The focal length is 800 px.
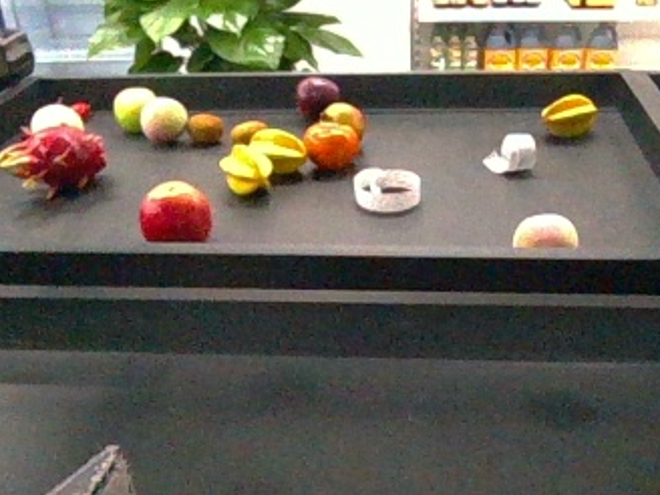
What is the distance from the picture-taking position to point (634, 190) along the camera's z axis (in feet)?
3.786

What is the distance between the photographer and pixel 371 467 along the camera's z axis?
2.288 feet

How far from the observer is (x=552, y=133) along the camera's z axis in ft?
4.427

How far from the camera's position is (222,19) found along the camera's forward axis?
2190 millimetres

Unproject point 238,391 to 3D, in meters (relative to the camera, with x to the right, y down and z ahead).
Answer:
(-0.091, 0.144, 0.802)

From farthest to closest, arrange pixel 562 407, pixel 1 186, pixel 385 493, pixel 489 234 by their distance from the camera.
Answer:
1. pixel 1 186
2. pixel 489 234
3. pixel 562 407
4. pixel 385 493

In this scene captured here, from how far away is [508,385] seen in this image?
783 mm

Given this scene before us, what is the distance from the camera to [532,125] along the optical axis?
1400 mm

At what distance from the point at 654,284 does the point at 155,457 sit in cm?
55.0

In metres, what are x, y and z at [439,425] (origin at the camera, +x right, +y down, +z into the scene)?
(0.103, 0.167, 0.739)

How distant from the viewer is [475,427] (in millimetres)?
734

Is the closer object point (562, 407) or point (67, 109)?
point (562, 407)

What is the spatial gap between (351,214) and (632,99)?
1.910ft

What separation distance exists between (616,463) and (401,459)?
189mm

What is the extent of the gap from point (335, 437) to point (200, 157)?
2.358 feet

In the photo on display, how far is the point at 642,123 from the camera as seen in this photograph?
1293 millimetres

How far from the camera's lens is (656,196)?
3.731 ft

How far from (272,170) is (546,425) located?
0.648 metres

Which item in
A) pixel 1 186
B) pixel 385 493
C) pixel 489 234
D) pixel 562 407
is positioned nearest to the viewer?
pixel 385 493

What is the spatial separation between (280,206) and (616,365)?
54.5 centimetres

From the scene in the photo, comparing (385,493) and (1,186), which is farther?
(1,186)

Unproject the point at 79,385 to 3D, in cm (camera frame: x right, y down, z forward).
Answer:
(-25.4, 14.1, 82.4)
